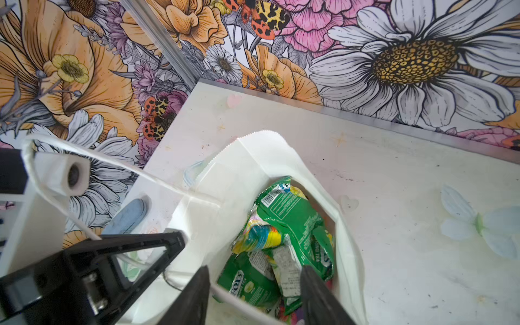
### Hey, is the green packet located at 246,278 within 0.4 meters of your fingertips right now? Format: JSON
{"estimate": true}

